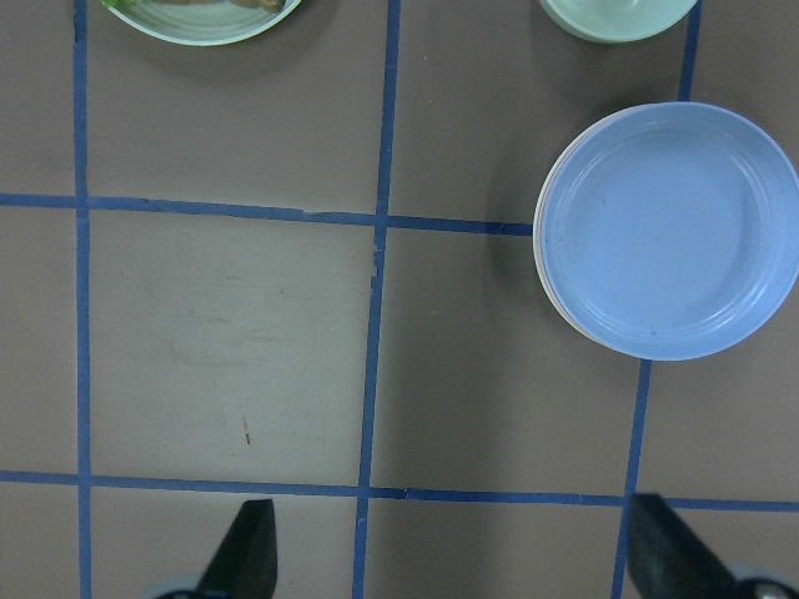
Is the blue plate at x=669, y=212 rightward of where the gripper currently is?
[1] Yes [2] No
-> 1
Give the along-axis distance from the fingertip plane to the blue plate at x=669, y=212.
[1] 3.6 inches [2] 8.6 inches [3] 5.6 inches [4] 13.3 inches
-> 4
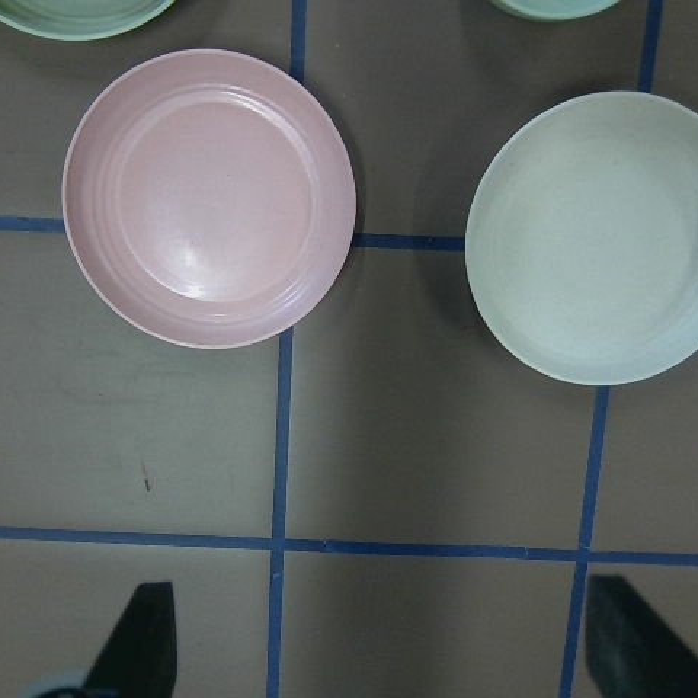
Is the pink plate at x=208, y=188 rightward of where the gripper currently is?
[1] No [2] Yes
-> 1
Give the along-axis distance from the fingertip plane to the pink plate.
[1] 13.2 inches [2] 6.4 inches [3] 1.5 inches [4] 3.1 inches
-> 1
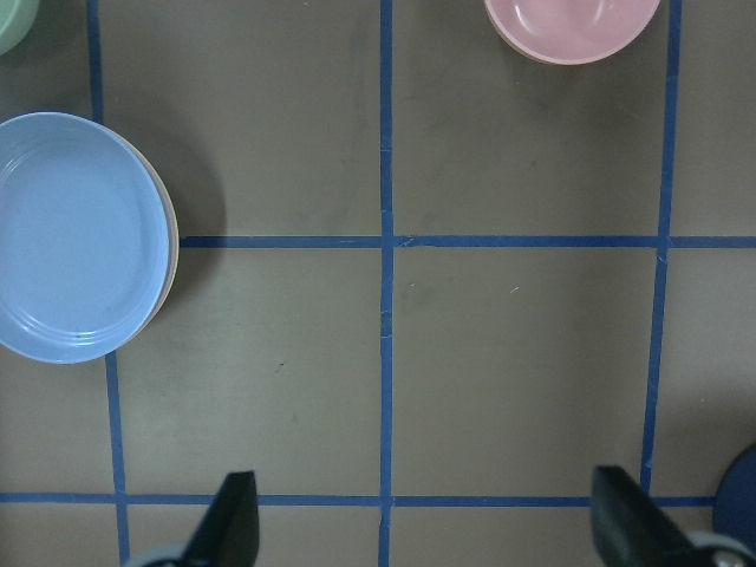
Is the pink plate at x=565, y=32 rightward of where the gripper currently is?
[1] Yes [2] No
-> 1
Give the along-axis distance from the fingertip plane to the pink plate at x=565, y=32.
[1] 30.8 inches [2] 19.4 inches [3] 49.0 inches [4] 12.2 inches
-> 4
